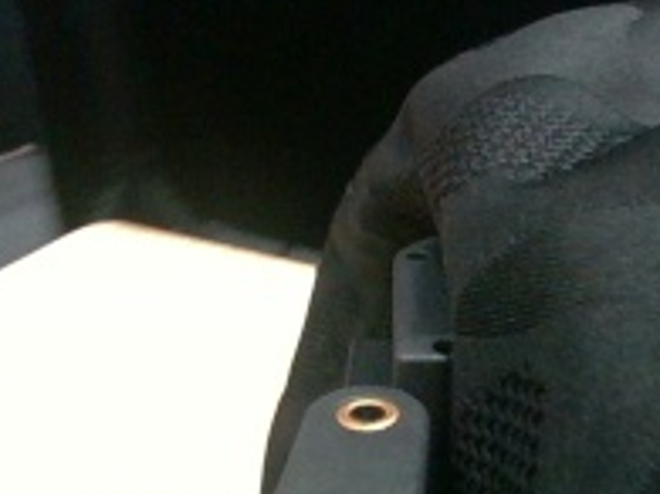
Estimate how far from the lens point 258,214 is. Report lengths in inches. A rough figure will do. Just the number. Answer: 56
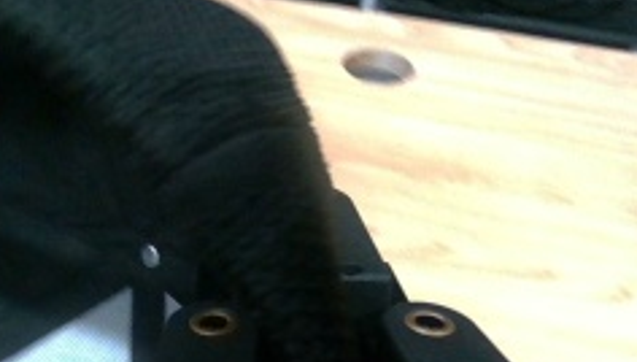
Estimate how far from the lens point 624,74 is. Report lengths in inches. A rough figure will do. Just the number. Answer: 18
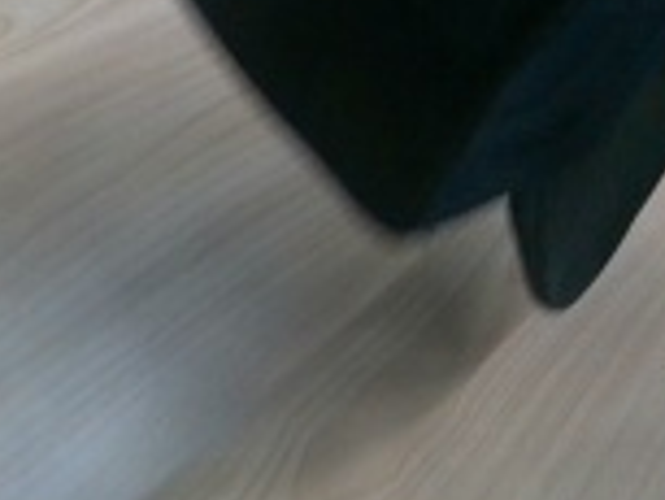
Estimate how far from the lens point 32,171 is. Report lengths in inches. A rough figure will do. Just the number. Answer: 12
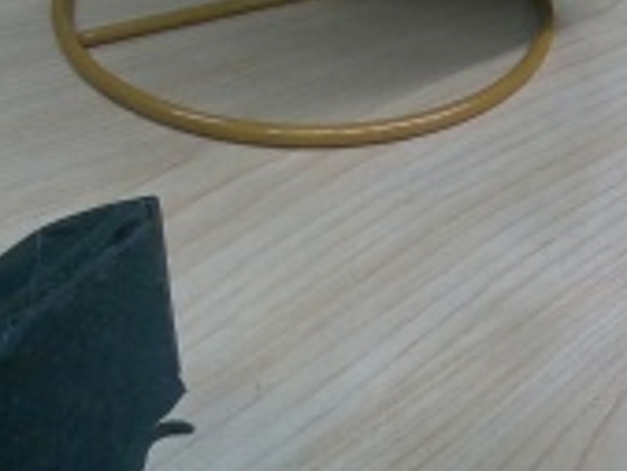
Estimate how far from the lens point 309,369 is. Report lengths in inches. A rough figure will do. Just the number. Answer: 7
